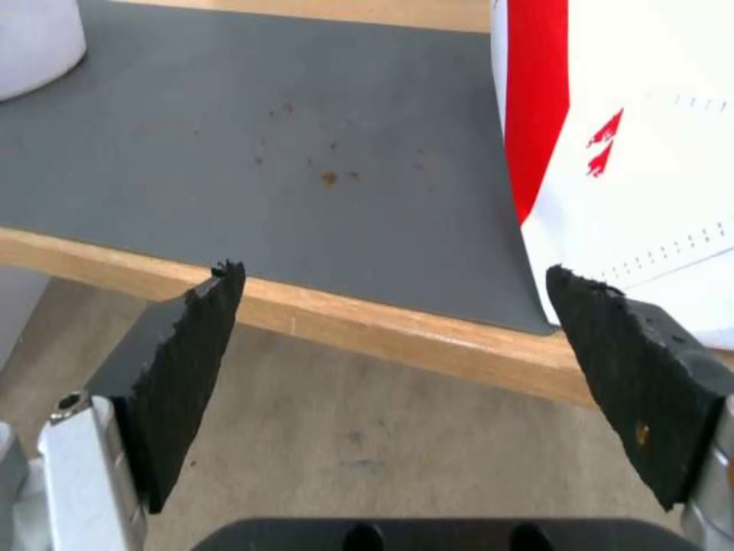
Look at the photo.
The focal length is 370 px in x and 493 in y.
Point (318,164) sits 33.7 cm from the camera.
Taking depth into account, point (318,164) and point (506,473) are 83.4 cm apart.
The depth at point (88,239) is 28.1 cm.
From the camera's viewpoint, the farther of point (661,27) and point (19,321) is point (19,321).
